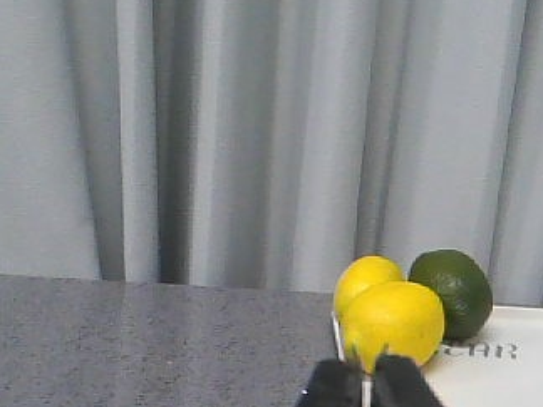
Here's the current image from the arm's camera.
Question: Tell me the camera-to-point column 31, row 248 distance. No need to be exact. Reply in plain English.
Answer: Its depth is about 75 centimetres.

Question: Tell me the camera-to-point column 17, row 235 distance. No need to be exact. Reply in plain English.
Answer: Its depth is about 75 centimetres.

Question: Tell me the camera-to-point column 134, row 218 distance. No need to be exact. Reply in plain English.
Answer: Its depth is about 75 centimetres.

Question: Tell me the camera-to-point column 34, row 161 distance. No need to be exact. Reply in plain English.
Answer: Its depth is about 73 centimetres.

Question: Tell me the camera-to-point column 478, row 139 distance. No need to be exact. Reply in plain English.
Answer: Its depth is about 71 centimetres.

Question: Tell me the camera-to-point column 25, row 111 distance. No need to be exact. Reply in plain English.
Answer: Its depth is about 72 centimetres.

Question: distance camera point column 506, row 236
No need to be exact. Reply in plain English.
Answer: 75 centimetres or so.

